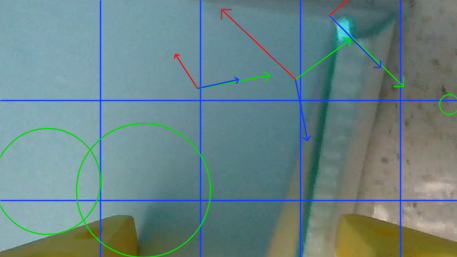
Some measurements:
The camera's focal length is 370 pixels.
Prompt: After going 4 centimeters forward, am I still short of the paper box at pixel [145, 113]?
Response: No.

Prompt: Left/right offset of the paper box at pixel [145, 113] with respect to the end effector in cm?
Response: Left by 2.5 centimeters.

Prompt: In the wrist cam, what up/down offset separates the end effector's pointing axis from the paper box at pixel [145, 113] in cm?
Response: Up by 2.3 centimeters.

